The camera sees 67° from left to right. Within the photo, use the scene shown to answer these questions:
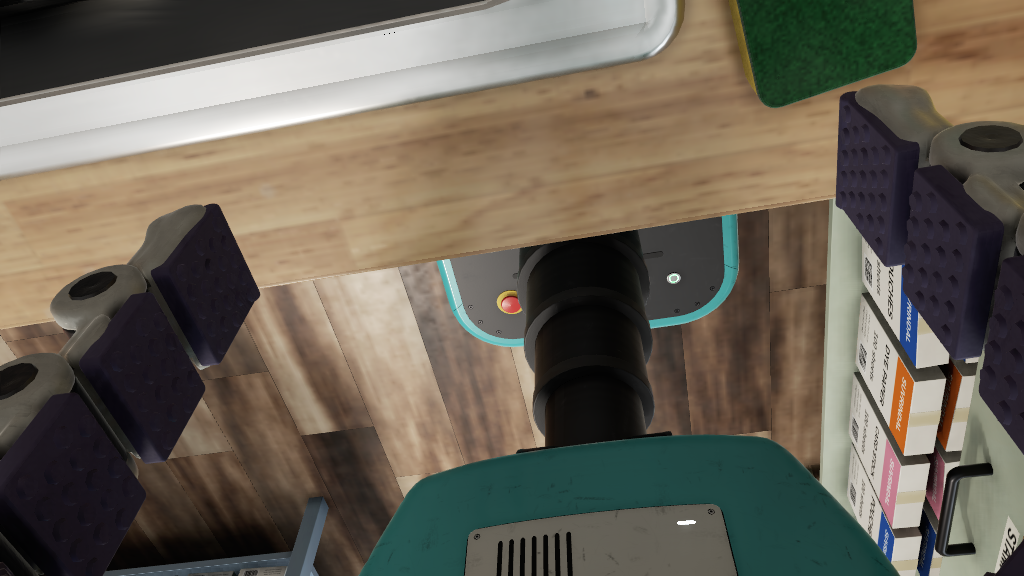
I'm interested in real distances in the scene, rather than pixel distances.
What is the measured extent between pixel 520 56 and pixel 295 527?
1873 millimetres

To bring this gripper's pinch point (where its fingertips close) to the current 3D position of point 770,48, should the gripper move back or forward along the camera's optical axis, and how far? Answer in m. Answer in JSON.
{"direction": "forward", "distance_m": 0.170}

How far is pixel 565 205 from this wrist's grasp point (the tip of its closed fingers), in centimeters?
25.4

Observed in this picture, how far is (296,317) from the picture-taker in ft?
5.236

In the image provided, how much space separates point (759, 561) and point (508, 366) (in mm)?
1177

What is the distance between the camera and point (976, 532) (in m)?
0.774

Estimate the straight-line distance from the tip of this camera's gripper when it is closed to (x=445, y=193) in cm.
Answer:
25.4

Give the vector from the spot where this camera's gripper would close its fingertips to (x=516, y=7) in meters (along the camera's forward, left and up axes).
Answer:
(0.193, 0.000, 0.108)

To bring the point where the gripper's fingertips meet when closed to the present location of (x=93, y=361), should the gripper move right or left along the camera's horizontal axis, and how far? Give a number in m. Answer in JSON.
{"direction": "left", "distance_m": 0.063}

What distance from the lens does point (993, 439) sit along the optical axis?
2.317ft

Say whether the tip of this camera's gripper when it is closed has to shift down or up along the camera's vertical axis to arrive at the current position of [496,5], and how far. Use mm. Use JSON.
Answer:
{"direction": "up", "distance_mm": 109}

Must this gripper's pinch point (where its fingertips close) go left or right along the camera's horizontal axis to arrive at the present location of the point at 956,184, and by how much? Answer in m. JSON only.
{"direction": "right", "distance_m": 0.058}

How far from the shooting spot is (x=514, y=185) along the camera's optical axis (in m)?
0.394

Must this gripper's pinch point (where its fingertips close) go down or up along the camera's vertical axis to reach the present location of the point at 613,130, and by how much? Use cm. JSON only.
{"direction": "up", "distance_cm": 6.0}

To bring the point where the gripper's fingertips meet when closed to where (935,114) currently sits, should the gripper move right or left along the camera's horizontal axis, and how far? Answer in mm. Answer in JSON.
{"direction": "right", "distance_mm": 65}

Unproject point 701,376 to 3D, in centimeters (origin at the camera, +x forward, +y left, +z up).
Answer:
(165.7, -40.8, -19.0)

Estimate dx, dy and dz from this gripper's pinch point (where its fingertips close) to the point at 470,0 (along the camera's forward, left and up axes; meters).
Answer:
(0.199, 0.021, 0.113)

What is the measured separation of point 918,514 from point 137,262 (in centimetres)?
144.8

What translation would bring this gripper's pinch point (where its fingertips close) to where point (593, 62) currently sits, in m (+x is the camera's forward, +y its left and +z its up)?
(0.204, -0.035, 0.087)

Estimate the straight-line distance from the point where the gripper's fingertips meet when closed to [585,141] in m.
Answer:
0.240
